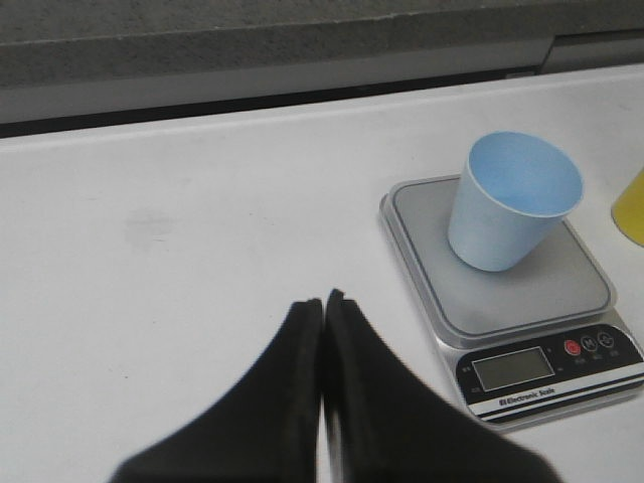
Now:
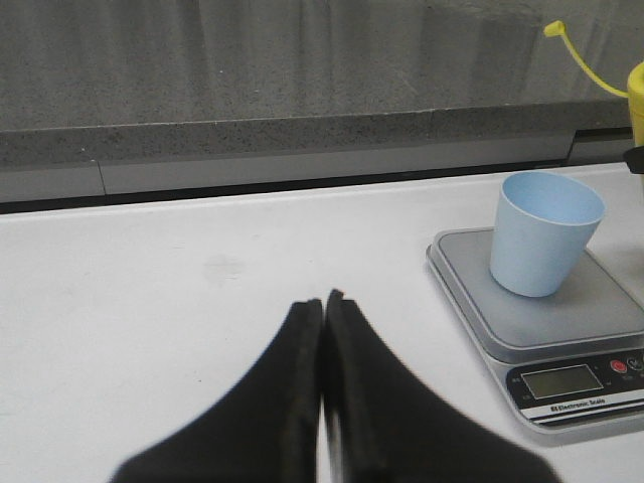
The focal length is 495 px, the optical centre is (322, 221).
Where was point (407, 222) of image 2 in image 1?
[360, 158]
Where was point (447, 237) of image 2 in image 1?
[404, 190]
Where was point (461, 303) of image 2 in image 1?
[414, 275]
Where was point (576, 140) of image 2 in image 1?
[555, 43]
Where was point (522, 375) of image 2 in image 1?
[473, 363]
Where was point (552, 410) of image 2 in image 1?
[501, 403]
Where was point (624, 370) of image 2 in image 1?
[577, 352]
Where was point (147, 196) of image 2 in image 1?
[47, 125]
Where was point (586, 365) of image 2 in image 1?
[539, 348]
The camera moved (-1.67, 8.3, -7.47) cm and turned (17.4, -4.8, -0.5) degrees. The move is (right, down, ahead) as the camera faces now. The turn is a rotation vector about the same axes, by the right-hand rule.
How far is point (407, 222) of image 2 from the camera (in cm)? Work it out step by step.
In image 1: (360, 158)
Lens distortion: small
Without the rotation = (360, 158) rotated by (-17.4, 4.8, 0.5) degrees = (403, 310)
Disparity in y = 310 - 222 = 88 px
Pixels from centre = 310 - 221 = 89 px
Depth = (focal length × move down - pixels from centre × move ahead) / disparity = (495 × 8.3 - 89 × (-7.47)) / 88 = (4108.5 - (-664.83)) / 88 = 4773.33 / 88 = 54.2 cm
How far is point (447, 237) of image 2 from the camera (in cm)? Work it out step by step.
In image 1: (404, 190)
Lens distortion: small
Without the rotation = (404, 190) rotated by (-17.4, 4.8, 0.5) degrees = (450, 345)
Disparity in y = 345 - 237 = 108 px
Pixels from centre = 345 - 221 = 124 px
Depth = (focal length × move down - pixels from centre × move ahead) / disparity = (495 × 8.3 - 124 × (-7.47)) / 108 = (4108.5 - (-926.28)) / 108 = 5034.78 / 108 = 46.6 cm
